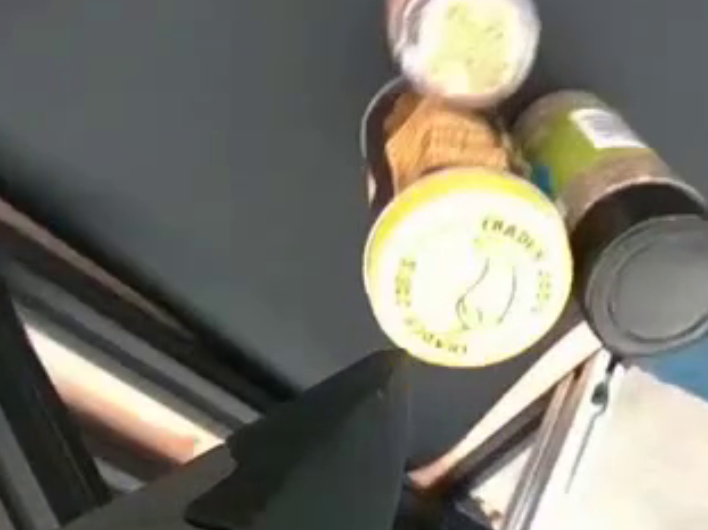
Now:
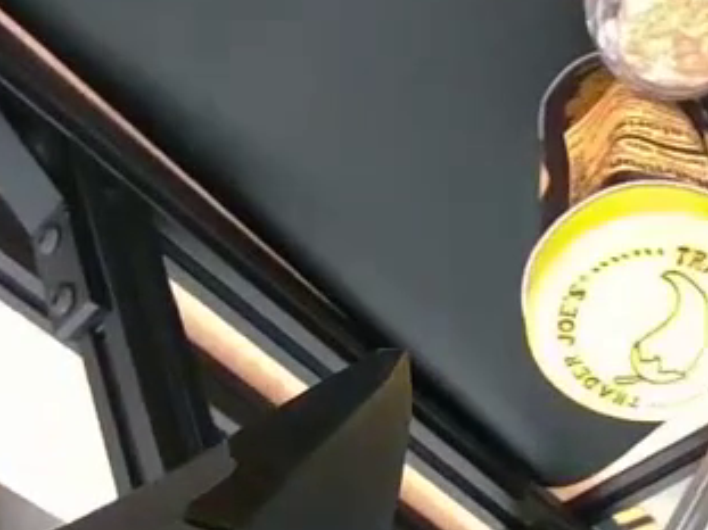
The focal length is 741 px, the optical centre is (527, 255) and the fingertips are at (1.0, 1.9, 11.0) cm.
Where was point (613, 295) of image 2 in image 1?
[437, 262]
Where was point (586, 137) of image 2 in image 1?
[403, 145]
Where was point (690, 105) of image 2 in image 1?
[487, 113]
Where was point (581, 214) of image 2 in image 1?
[404, 200]
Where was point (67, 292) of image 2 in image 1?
out of view
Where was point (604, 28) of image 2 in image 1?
[407, 54]
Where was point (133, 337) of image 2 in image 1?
out of view
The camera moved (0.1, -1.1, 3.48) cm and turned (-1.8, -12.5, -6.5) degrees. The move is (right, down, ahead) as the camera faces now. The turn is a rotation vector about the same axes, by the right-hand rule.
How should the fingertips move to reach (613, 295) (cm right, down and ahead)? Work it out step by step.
Same point in image 1: (437, 262)
Lens distortion: small
Corrected for the turn = (437, 262) rotated by (1.8, 12.5, 6.5) degrees = (600, 238)
Parallax in y = 238 − 295 = -57 px
Pixels from centre = 238 − 255 = -17 px
Depth = (focal length × move down − pixels from centre × move ahead) ÷ parallax = (741 × (-1.1) − (-17) × 3.48) ÷ (-57) = (-815.1 − (-59.16)) ÷ (-57) = -755.94 ÷ (-57) = 13.3 cm
Right of the camera = (x − centre x) × depth ÷ focal length = (613 − 527) × 13.3 ÷ 741 = 1.5 cm
Down from the camera = (y − centre y) × depth ÷ focal length = (295 − 255) × 13.3 ÷ 741 = 0.7 cm
Offset = (right, down, depth) − fingertips = (1.5, 0.7, 13.3) − (1.0, 1.9, 11.0) = (0.5, -1.2, 2.3) cm
Between the fingers? no
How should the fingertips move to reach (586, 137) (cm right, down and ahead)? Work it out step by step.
Same point in image 1: (403, 145)
Lens distortion: small
Corrected for the turn = (403, 145) rotated by (1.8, 12.5, 6.5) degrees = (580, 118)
Parallax in y = 118 − 137 = -19 px
Pixels from centre = 118 − 255 = -137 px
Depth = (focal length × move down − pixels from centre × move ahead) ÷ parallax = (741 × (-1.1) − (-137) × 3.48) ÷ (-19) = (-815.1 − (-476.76)) ÷ (-19) = -338.34 ÷ (-19) = 17.8 cm
Right of the camera = (x − centre x) × depth ÷ focal length = (586 − 527) × 17.8 ÷ 741 = 1.4 cm
Down from the camera = (y − centre y) × depth ÷ focal length = (137 − 255) × 17.8 ÷ 741 = -2.8 cm
Offset = (right, down, depth) − fingertips = (1.4, -2.8, 17.8) − (1.0, 1.9, 11.0) = (0.4, -4.7, 6.8) cm
Between the fingers? no
